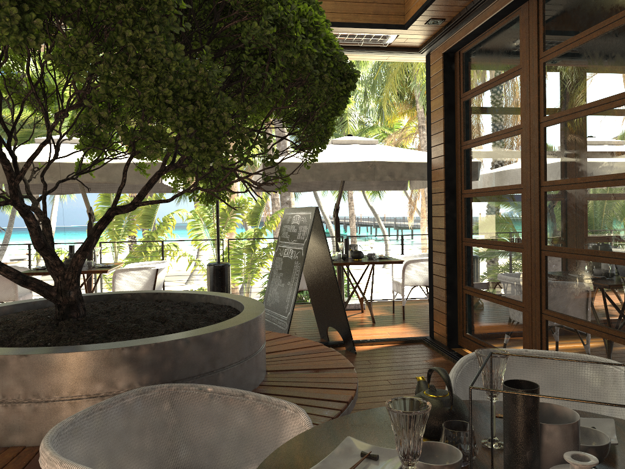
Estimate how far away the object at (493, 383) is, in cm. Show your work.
Endpoints: (489, 348), (489, 448)
True size ≈ 24.5 cm
Size in the image = 448 - 348 = 100 px
Focal length ≈ 540 px
Distance = focal length * true size / size in the image = 540 * 24.5 / 100 = 132.3 cm
